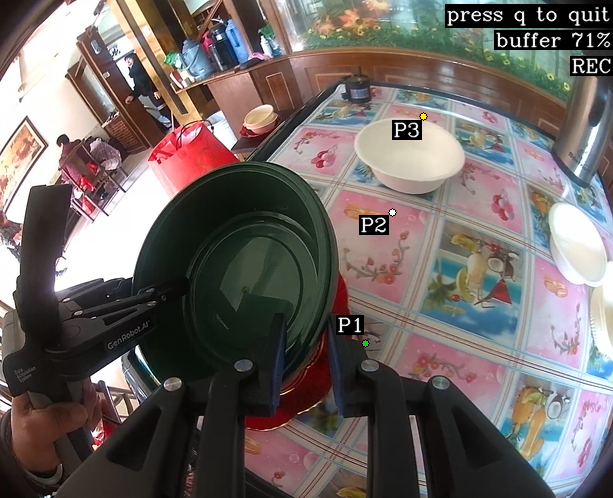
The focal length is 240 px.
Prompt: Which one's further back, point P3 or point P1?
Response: point P3

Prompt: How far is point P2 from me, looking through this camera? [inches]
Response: around 10.9 inches

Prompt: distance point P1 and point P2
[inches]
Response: around 6.4 inches

